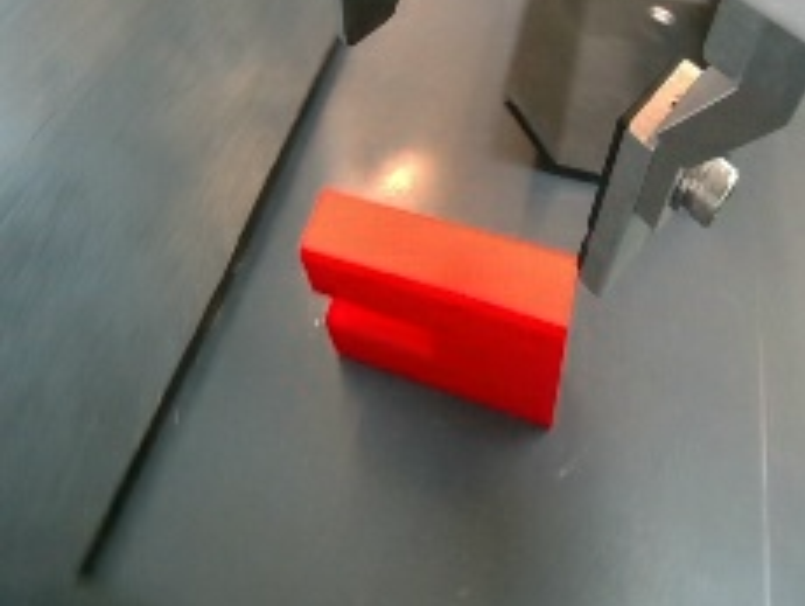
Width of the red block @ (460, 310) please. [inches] It's about 2.4 inches across.
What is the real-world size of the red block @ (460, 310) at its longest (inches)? Roughly 3.8 inches at its longest.
